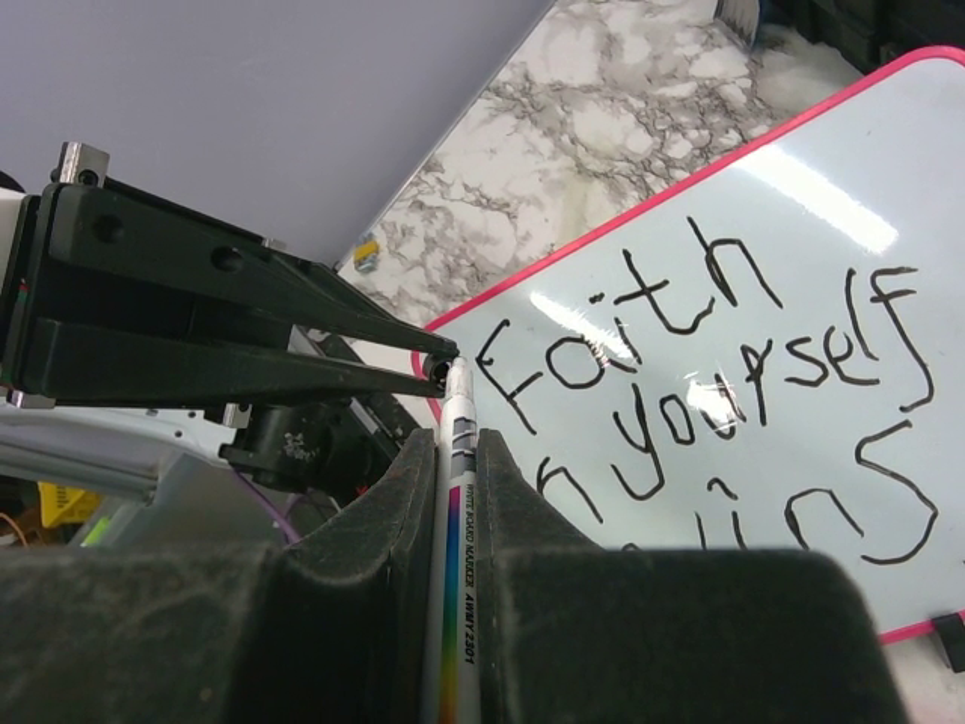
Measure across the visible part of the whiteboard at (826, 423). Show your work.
Real size ~ 26.9 cm
Edges: (689, 179), (934, 614)
Size in the image = sqrt((934 - 689)**2 + (614 - 179)**2) = 499 px
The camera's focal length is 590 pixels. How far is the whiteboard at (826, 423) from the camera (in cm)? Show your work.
Depth = focal length * real size / size in the image = 590 * 26.9 / 499 = 31.8 cm
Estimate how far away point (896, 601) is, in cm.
31.6
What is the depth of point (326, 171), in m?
0.72
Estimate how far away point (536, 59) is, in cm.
70.0
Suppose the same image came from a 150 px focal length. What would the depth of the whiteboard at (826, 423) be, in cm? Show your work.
Depth = focal length * real size / size in the image = 150 * 26.9 / 499 = 8.1 cm
